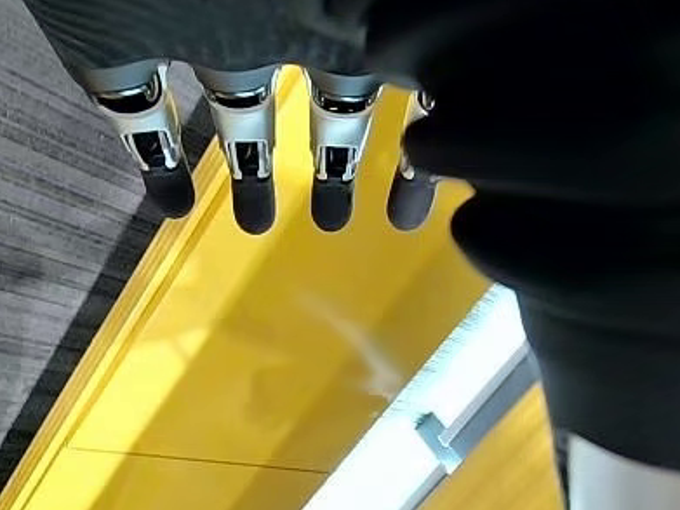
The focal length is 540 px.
Please report the distance between the lens and point (294,2).
The camera is 0.073 meters from point (294,2).
Please report the distance between the lens and point (211,37).
The camera is 0.085 meters from point (211,37).
Please report the distance between the lens and point (371,284).
The camera is 0.668 meters from point (371,284).
Please report the distance between the lens and point (602,446).
The camera is 0.073 meters from point (602,446).
Please report the distance between the lens and point (214,489).
The camera is 0.681 meters from point (214,489).
